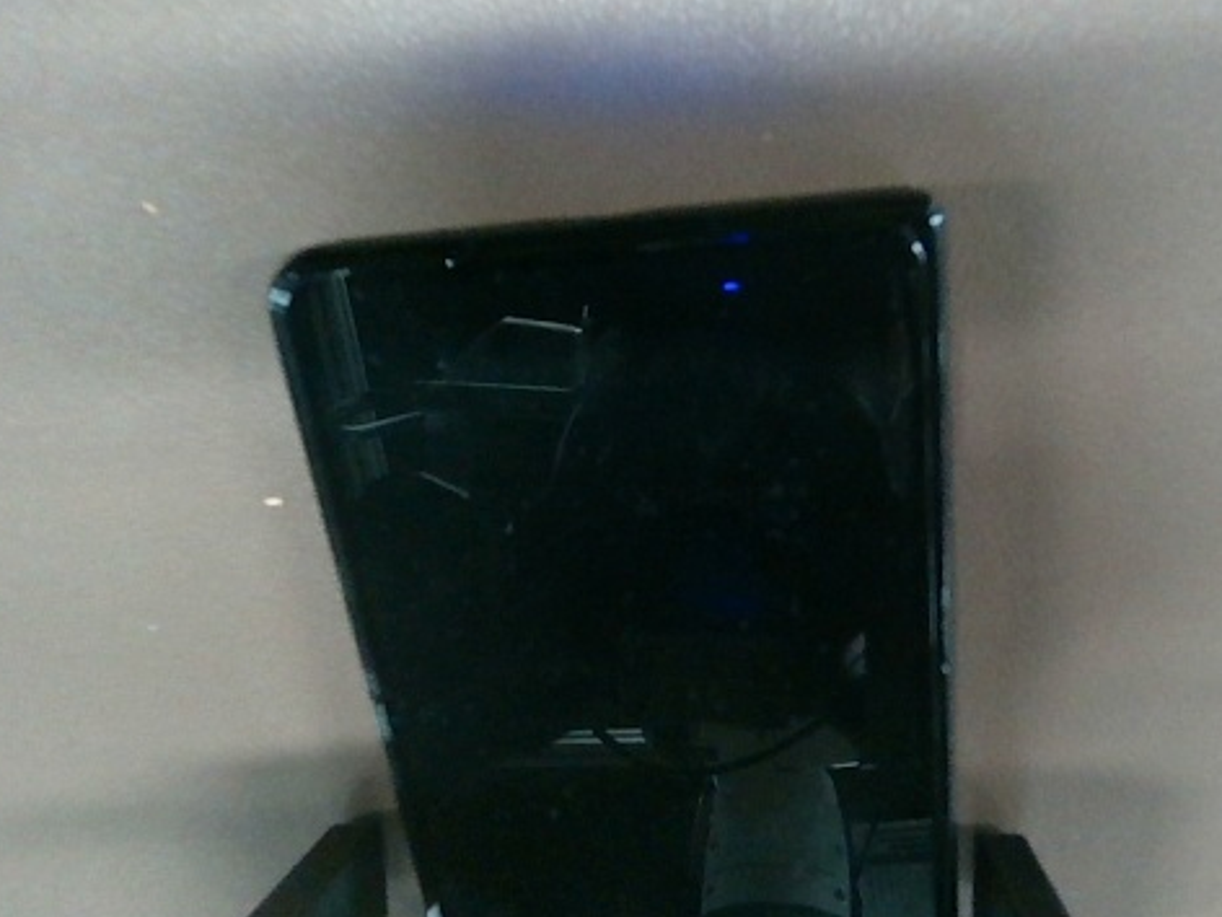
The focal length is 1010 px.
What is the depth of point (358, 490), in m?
0.110
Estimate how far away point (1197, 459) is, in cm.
12.3
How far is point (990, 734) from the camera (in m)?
0.138
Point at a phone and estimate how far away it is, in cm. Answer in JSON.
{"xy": [630, 454], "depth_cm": 10.9}
